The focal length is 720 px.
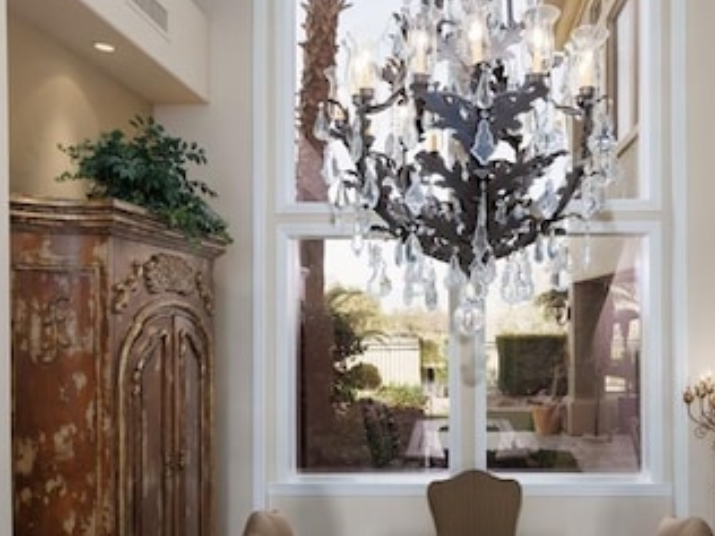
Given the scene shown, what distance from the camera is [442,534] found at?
347 cm

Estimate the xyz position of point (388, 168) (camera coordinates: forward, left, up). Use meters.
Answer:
(2.41, -0.11, 0.32)

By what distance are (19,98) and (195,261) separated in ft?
3.82

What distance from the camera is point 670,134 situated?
4556mm

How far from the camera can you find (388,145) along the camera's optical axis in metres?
2.38

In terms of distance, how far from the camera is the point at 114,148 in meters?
3.64

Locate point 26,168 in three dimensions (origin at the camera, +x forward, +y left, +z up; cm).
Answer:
(368, 156, 46)

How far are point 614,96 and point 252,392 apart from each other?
3.21 meters

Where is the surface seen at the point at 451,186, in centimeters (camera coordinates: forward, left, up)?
(235, -31, 26)

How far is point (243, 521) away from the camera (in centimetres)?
473

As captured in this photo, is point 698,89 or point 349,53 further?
point 698,89

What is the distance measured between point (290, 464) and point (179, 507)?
1.09 metres

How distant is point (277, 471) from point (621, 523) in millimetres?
2273

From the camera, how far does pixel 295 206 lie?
489cm

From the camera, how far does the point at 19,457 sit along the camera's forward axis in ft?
9.88

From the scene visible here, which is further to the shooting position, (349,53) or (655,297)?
(655,297)

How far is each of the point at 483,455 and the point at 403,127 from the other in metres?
2.97

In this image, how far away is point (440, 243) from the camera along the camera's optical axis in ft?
8.15

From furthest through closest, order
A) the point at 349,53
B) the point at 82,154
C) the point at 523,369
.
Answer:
the point at 523,369 → the point at 82,154 → the point at 349,53

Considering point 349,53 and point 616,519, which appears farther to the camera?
point 616,519

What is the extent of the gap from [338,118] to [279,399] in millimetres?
2693

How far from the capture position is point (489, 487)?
11.4 feet

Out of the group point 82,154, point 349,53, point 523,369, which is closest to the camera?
point 349,53
